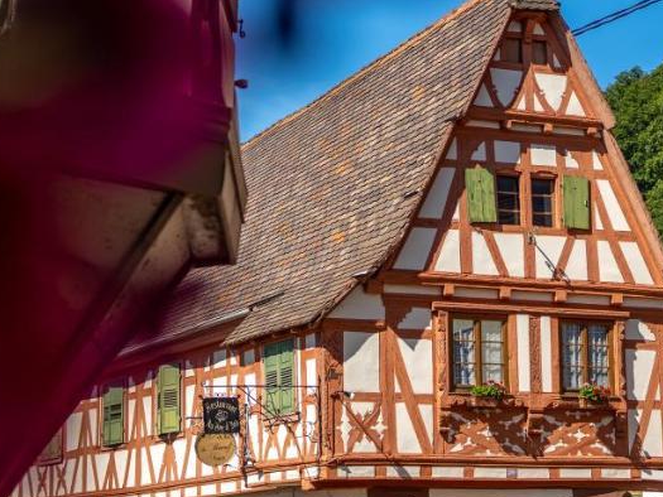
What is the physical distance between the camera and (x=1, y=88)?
5594 millimetres

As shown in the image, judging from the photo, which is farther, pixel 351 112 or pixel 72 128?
pixel 351 112

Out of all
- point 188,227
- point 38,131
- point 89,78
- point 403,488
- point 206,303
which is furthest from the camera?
point 206,303

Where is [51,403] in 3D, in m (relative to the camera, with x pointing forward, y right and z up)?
(7.44, -1.28, -0.70)

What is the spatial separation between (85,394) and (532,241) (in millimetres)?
15622

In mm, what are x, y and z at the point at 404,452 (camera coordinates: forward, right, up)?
(22088, 995, -2767)

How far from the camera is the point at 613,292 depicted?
23490mm

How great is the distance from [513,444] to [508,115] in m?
4.77

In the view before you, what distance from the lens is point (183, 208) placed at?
24.8 feet

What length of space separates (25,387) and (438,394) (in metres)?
15.4

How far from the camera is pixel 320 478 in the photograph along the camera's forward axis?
21.9 m

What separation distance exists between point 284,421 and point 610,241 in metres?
5.49

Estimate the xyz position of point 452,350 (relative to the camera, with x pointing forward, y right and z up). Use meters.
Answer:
(22.78, 1.70, -1.42)

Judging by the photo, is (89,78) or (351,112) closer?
(89,78)

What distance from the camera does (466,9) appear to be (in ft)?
85.0

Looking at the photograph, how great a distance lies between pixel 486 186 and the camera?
76.2 ft

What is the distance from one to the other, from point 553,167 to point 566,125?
2.14 feet

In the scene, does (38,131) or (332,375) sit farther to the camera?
(332,375)

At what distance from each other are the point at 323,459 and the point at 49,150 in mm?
17290

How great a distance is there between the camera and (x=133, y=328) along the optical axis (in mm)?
8222

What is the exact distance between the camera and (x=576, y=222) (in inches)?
932

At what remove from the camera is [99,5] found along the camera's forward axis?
2.27m

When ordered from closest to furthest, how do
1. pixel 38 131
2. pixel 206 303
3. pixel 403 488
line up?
pixel 38 131
pixel 403 488
pixel 206 303
